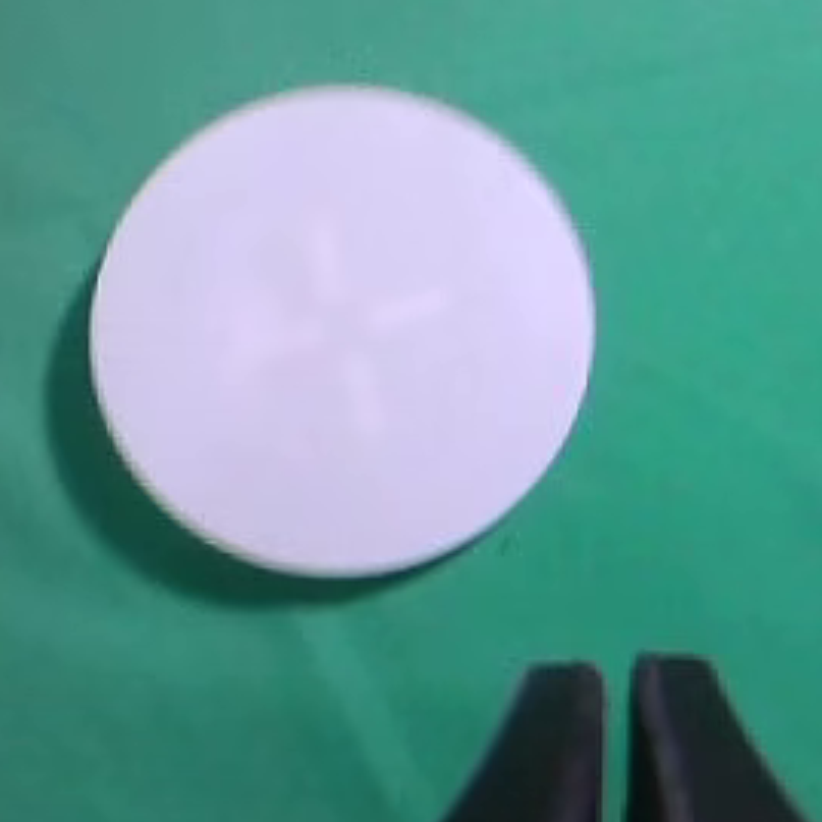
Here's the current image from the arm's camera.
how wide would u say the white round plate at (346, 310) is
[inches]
Approx. 4.6 in.
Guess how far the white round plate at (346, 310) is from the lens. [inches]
Approx. 14.1 in.
